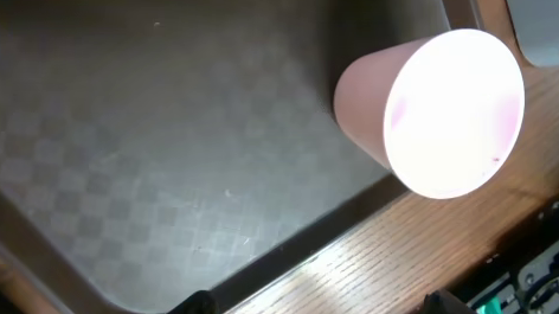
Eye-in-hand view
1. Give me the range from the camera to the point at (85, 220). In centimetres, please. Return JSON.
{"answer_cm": 21.8}
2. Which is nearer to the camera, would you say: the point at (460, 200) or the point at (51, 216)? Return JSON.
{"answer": "point at (51, 216)"}
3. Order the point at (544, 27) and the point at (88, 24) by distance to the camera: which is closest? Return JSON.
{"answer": "point at (88, 24)"}
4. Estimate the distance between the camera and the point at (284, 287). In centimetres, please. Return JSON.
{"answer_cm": 26.1}
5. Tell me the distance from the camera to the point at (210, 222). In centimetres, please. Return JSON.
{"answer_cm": 23.6}
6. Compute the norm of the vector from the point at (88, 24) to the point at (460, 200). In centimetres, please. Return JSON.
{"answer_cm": 26.6}
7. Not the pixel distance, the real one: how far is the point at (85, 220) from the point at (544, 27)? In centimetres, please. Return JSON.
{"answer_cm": 30.6}
